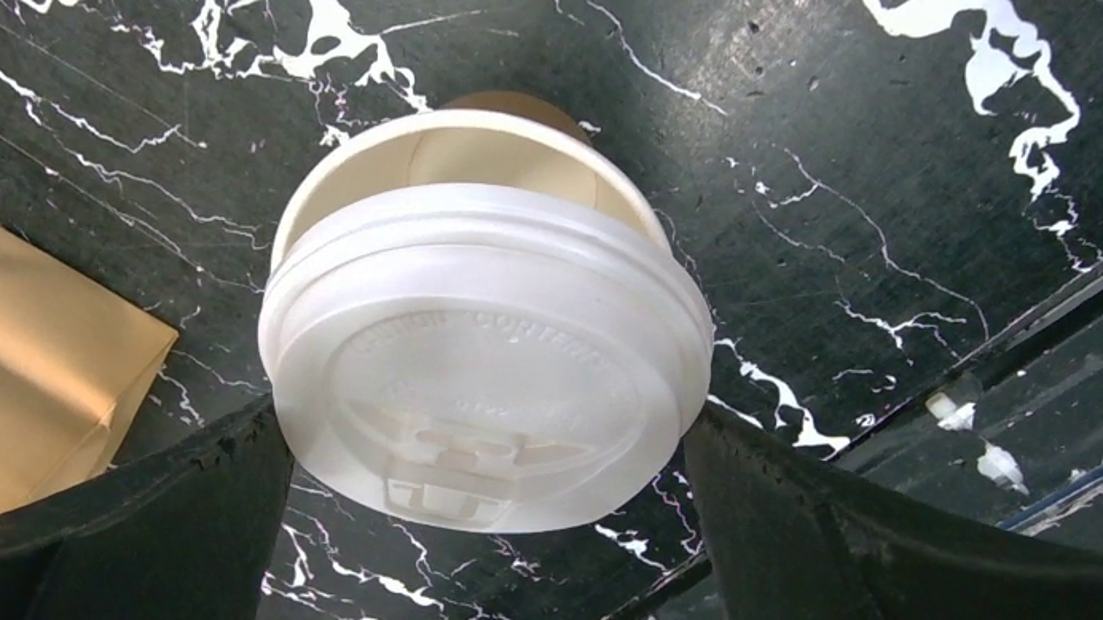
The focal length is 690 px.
Prompt: depth from camera for the white round plastic lid
(Unit: m)
Response: Its depth is about 0.116 m.

Prompt: Not the length, the width: how wide is the white round plastic lid in m?
Response: roughly 0.080 m

